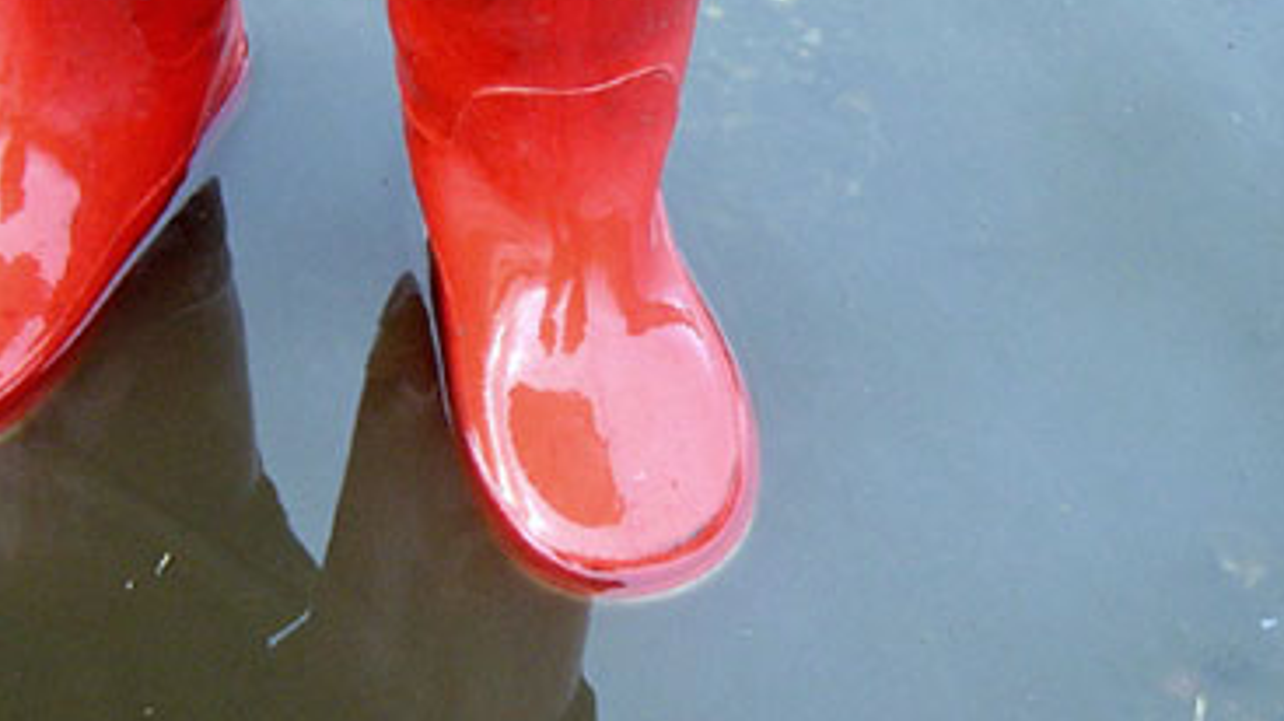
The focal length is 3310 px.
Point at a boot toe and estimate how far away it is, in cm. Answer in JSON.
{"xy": [614, 453], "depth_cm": 80.5}
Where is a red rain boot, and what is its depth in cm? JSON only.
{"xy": [575, 264], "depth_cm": 81.6}
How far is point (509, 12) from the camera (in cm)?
77.4
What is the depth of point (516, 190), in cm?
81.1
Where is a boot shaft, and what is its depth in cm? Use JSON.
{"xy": [544, 26], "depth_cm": 77.6}
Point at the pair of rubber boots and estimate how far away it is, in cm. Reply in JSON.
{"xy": [134, 134], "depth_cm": 83.4}
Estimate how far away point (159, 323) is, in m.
0.840
